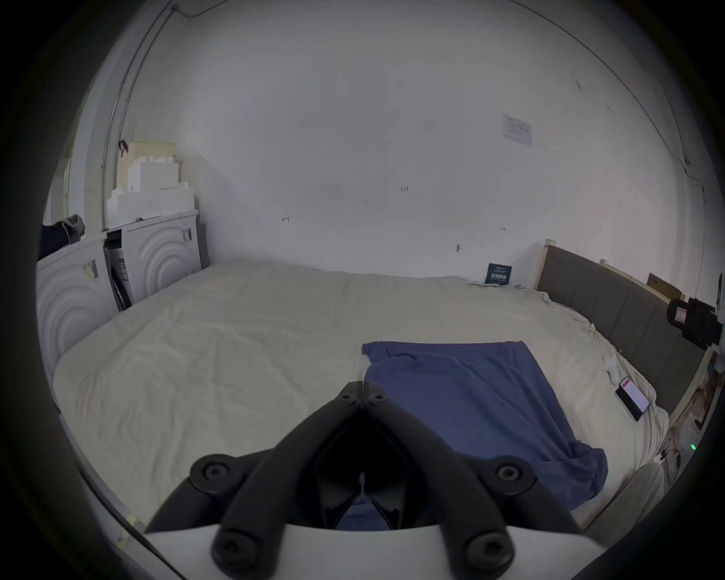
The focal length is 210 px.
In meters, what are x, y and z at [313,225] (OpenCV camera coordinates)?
(-0.272, -0.362, 1.132)

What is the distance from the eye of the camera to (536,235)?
104.1cm

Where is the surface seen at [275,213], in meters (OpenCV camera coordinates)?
(-0.506, -0.444, 1.117)

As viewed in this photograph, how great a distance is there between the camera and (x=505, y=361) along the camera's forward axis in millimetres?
487

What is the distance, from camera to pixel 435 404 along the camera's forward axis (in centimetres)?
37.2

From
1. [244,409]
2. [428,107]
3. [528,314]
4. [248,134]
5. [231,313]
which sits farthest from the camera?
[248,134]

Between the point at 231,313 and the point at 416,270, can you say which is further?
the point at 416,270

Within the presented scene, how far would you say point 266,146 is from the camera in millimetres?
962

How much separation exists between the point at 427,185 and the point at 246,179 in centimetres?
103.9

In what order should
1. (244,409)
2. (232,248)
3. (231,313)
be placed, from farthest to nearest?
(232,248) → (231,313) → (244,409)

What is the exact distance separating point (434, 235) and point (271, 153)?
3.389 ft

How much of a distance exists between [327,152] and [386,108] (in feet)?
1.321

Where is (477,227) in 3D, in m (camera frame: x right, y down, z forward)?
(0.646, -0.357, 1.071)

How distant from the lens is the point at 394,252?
1159 millimetres

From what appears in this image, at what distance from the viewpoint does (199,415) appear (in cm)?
28.3

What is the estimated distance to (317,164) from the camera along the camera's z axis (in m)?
1.000

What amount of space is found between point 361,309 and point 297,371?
344 millimetres

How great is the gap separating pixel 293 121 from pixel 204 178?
27.57 inches

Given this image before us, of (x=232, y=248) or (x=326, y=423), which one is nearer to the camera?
(x=326, y=423)

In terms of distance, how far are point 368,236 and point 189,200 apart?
3.815 feet

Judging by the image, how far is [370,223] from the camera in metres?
1.110

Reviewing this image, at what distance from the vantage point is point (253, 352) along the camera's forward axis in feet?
1.552

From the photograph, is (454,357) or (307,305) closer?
(454,357)
